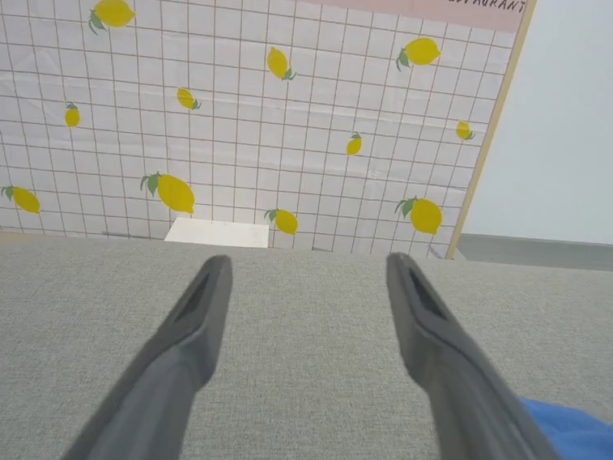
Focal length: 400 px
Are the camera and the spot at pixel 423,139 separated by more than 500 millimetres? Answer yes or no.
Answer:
yes
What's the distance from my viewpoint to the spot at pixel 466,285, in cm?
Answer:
38.9 centimetres
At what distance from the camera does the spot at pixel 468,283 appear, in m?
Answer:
0.392 metres
